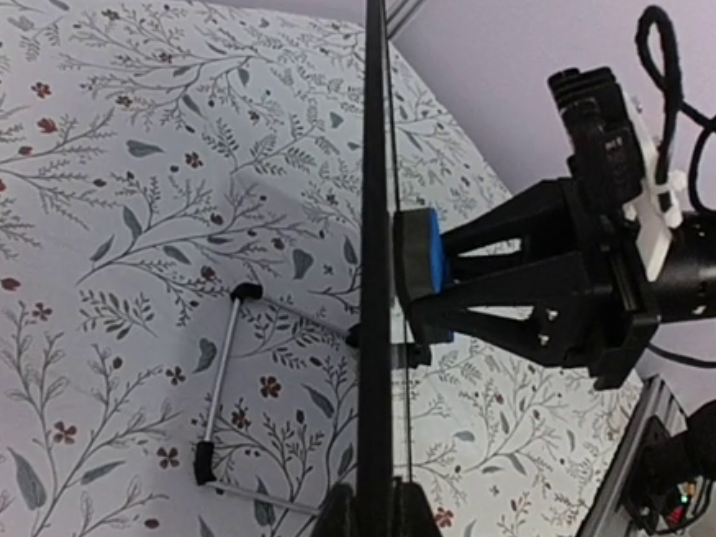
Distance from camera: which is greater, the spot at [469, 51] or the board near [376, 162]? Answer: The spot at [469, 51] is farther.
What's the depth of the spot at [593, 397] in this frame, in inches? Answer: It's roughly 24.6 in from the lens.
Not the pixel distance, the real one: how far is the spot at [593, 397] from the spot at [343, 305], in inches? Answer: About 14.2 in apart.
The spot at [46, 531] — depth, in inches? Answer: Looks like 9.4 in.
Based on this photo, what's the distance between the board near [376, 162] and the spot at [646, 526], in inches? Answer: Approximately 23.7 in.
If you measured straight from the spot at [46, 531] to the spot at [220, 164] with a ruler, what would you get, in inches? Answer: I'd say 12.6 in.
I want to know how far the spot at [343, 305] is from the camera. Give it in inches. Answer: The camera is 18.2 in from the spot at [343, 305].
